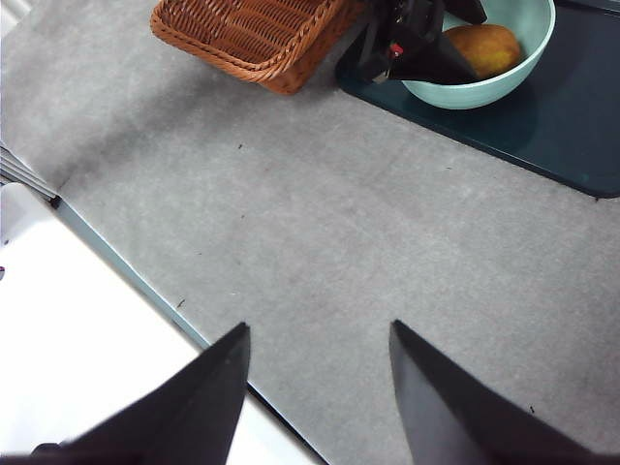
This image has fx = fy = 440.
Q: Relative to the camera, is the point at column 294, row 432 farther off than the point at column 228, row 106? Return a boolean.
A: False
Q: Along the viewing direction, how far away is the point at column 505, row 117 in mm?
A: 347 millimeters
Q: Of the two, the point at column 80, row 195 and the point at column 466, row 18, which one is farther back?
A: The point at column 80, row 195
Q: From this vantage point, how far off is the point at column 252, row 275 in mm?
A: 365 millimeters
